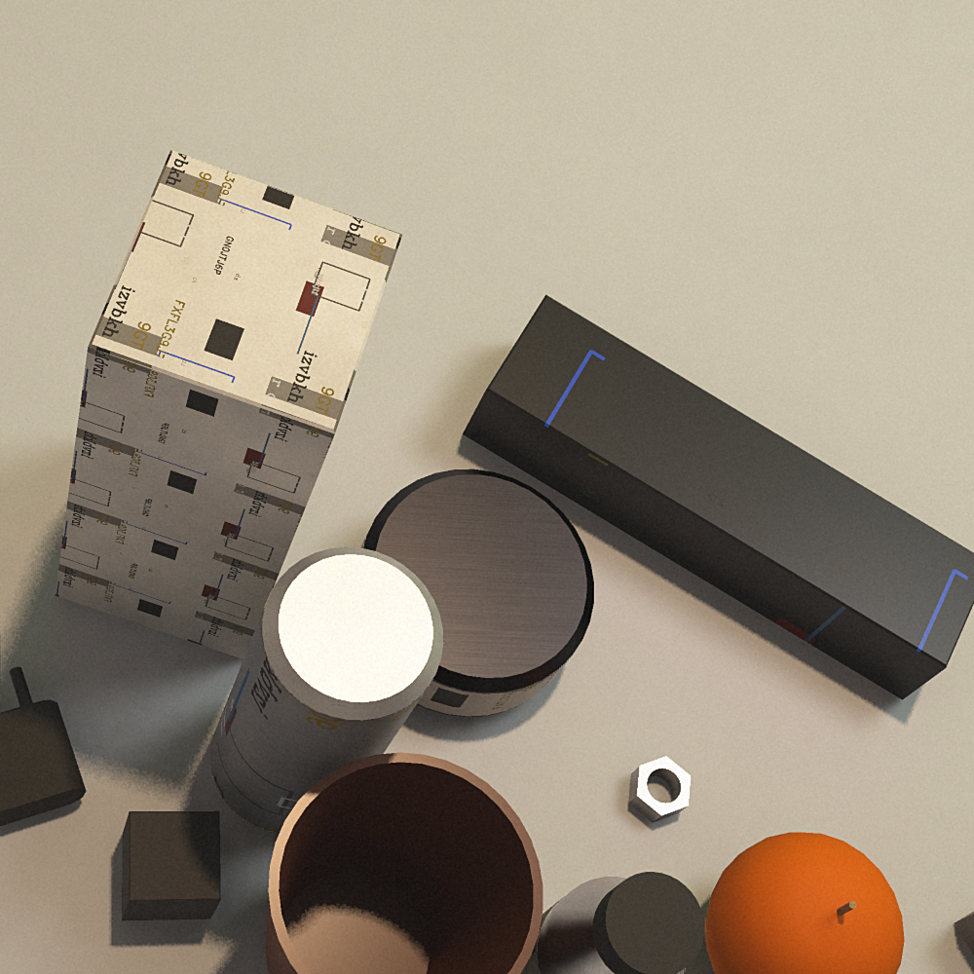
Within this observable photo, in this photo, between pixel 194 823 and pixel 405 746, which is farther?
pixel 405 746

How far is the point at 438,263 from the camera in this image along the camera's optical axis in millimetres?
776

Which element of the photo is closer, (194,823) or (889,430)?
(194,823)

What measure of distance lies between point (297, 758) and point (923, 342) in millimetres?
363

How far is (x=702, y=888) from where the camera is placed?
0.694 meters

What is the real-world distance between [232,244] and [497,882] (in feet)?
0.704

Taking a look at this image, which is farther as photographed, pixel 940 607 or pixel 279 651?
pixel 940 607

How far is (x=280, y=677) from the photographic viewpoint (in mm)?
550

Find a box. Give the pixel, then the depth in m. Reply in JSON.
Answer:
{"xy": [728, 500], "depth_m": 0.718}

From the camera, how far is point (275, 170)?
0.775 metres

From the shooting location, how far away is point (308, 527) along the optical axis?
0.715 m

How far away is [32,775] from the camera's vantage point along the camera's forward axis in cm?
63.7

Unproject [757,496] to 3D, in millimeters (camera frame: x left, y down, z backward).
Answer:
(-100, 3, -722)

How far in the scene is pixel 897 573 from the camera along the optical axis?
28.45 inches

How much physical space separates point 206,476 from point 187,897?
0.143 m

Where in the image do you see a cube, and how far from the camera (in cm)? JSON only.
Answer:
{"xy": [170, 865], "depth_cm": 62.2}

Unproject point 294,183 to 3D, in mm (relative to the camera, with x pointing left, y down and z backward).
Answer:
(76, -121, -775)

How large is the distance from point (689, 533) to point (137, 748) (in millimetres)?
215

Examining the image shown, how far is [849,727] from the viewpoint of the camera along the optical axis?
73.5 cm
